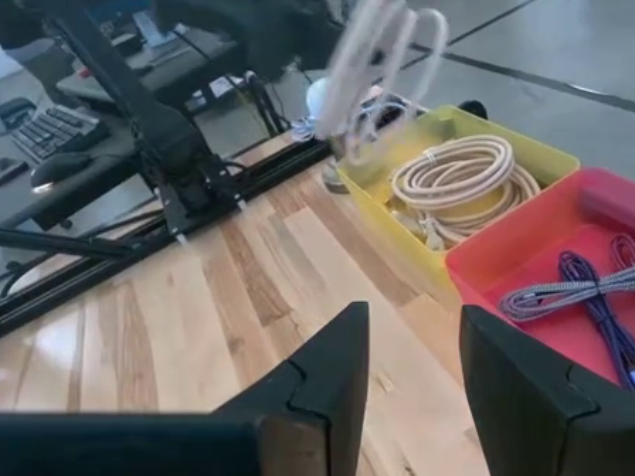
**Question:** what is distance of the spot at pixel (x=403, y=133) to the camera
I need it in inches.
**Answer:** About 25.0 inches.

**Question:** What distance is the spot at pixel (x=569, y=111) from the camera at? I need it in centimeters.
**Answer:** I'd estimate 212.2 centimeters.

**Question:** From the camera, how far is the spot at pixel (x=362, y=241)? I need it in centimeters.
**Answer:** It's 58.1 centimeters away.

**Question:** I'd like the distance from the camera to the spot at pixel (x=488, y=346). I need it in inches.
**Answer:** Close to 3.2 inches.

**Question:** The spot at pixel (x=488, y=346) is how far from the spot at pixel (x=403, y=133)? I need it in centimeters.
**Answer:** I get 58.3 centimeters.

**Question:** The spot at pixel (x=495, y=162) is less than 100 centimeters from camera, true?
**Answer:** yes

